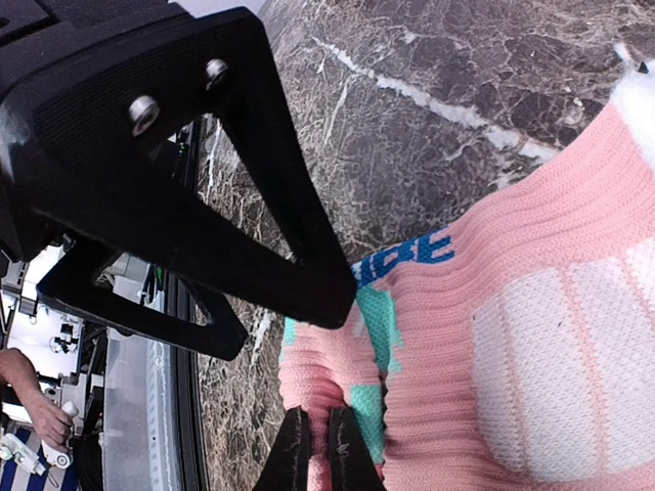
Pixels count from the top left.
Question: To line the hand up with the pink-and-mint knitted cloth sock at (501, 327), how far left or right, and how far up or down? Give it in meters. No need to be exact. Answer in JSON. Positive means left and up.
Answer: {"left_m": -0.04, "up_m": 0.04}

